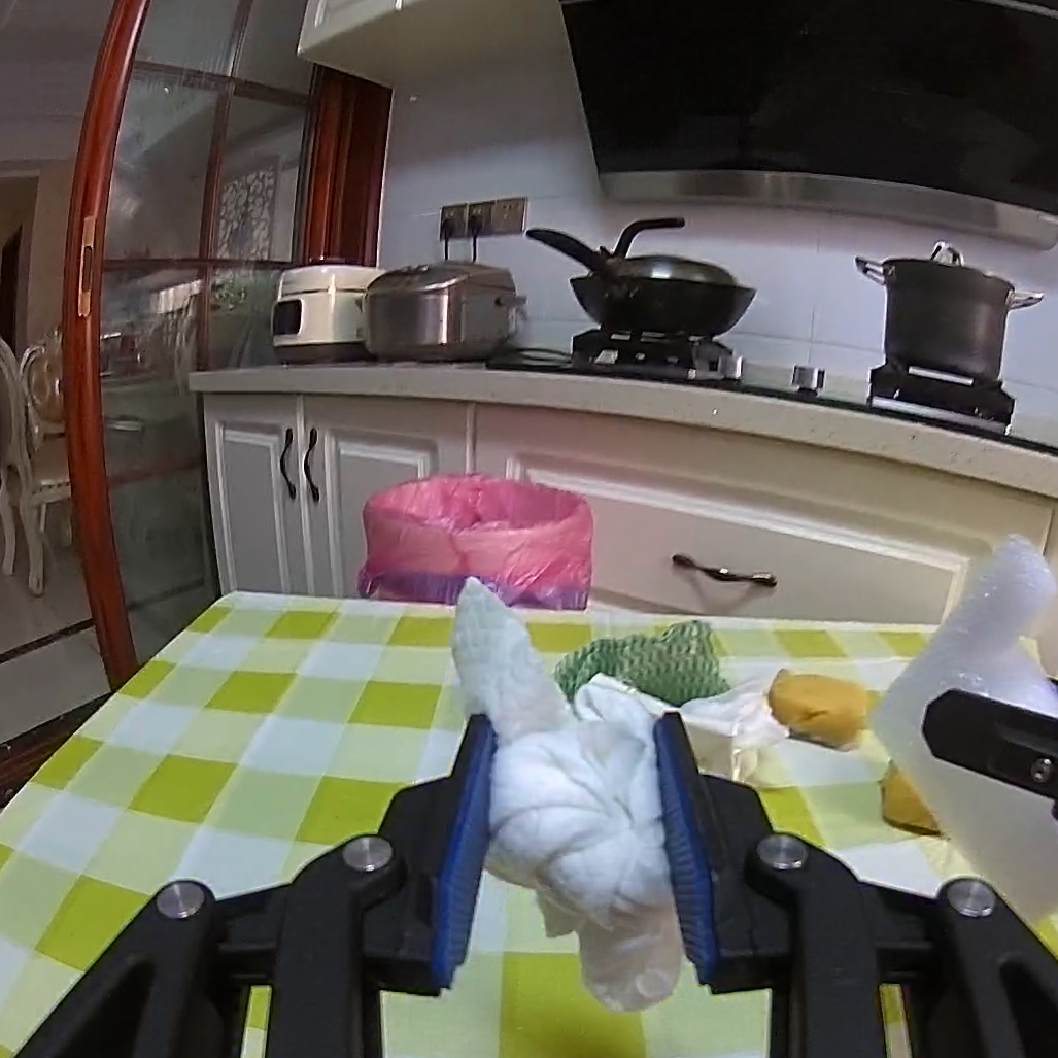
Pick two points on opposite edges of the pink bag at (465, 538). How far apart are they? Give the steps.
Physical span ≈ 22.5 cm
Opposite edges: (366, 534), (591, 545)
Span in the image = √((591 - 366)² + (545 - 534)²) = 225 px
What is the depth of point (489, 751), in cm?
11.7
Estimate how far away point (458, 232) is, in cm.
139.3
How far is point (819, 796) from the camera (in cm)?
34.5
